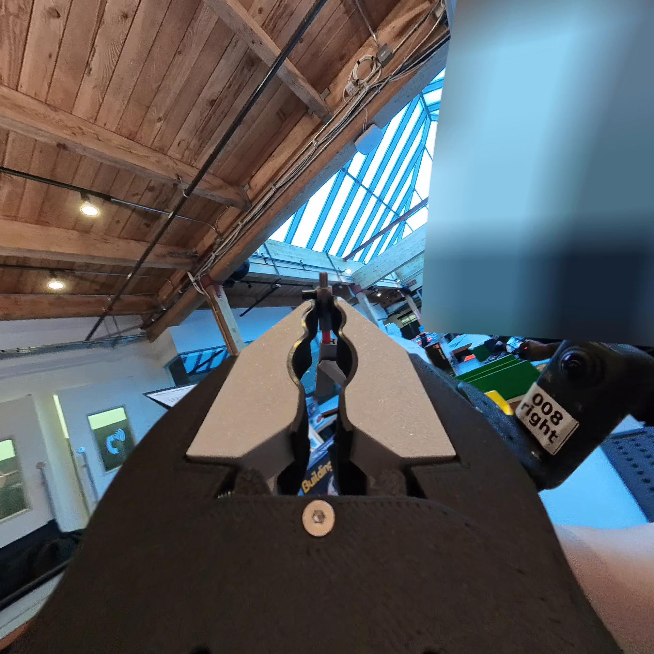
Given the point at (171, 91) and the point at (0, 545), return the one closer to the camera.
the point at (171, 91)
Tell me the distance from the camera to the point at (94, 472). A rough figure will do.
11 feet
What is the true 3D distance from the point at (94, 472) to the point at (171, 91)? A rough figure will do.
14 feet
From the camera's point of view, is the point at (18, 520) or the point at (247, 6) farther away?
the point at (18, 520)
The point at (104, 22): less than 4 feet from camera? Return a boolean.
false
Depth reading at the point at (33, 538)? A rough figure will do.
6 feet
